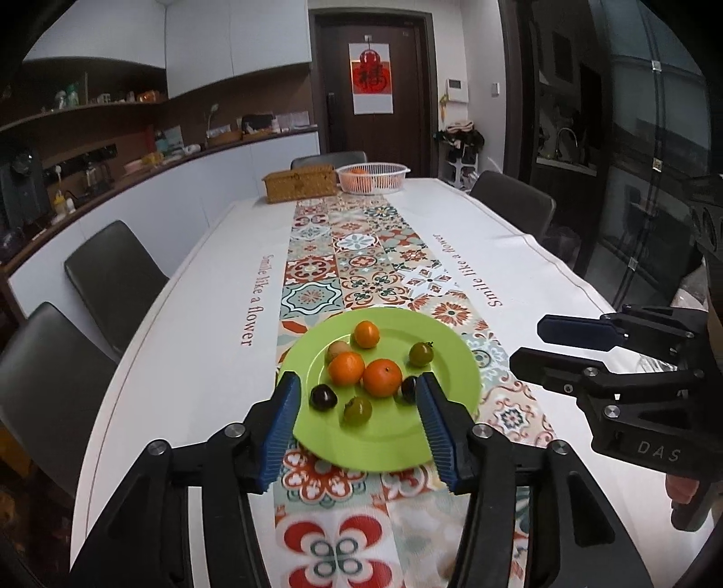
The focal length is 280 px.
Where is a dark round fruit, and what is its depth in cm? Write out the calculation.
Pixel: (322, 399)
Edge pixels: (312, 388), (332, 408)
Size in pixels = √((332 - 312)² + (408 - 388)²) = 28 px
Actual size ≈ 2.7 cm
Distance from the camera = focal length · actual size / size in pixels = 280 · 2.7 / 28 = 27.0 cm
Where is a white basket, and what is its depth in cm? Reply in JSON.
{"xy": [380, 178], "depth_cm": 85.1}
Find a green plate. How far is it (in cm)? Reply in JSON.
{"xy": [390, 442], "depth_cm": 23.3}
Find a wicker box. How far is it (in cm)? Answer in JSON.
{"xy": [315, 180], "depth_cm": 88.5}
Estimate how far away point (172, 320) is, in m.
0.419
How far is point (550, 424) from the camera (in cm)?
22.9
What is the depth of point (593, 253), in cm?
106.9
